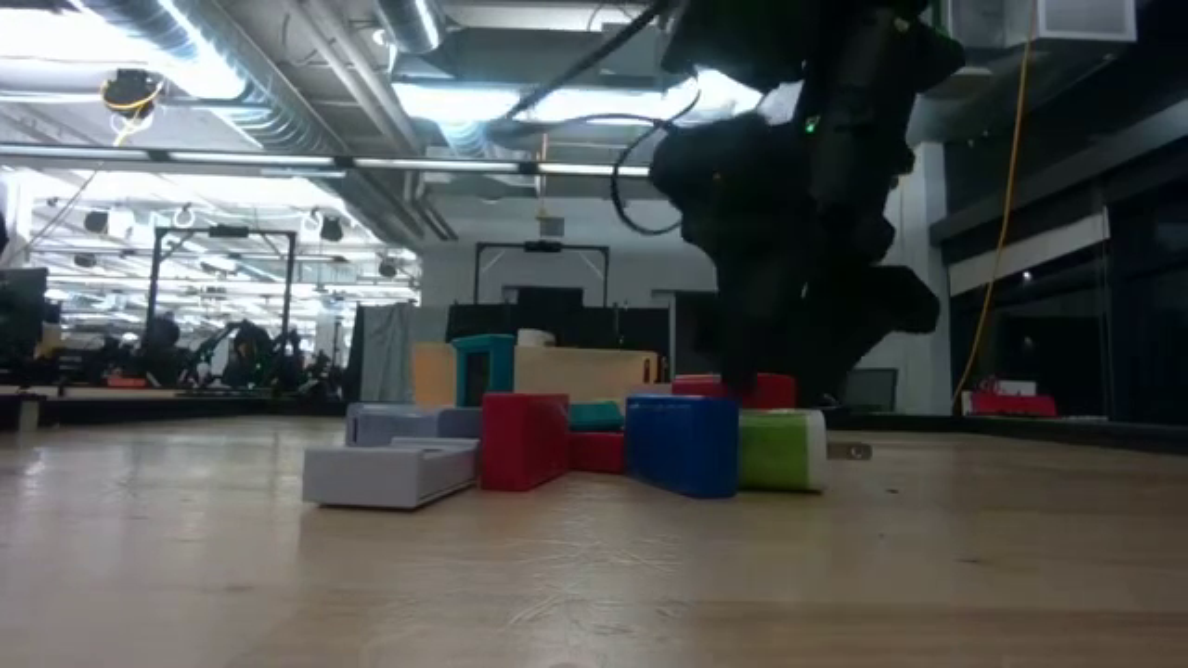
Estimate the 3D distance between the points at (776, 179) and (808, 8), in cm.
11.1
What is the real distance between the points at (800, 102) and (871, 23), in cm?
4.7
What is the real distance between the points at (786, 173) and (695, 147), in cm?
3.8
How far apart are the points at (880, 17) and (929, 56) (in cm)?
3.5
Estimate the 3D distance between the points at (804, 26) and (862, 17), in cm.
3.6
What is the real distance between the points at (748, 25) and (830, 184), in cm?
8.6
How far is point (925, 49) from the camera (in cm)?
30.1
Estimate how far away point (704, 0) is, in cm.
28.3
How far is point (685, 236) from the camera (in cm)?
35.1
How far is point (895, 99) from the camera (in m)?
0.289
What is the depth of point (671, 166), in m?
0.256
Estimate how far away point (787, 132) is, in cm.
31.1
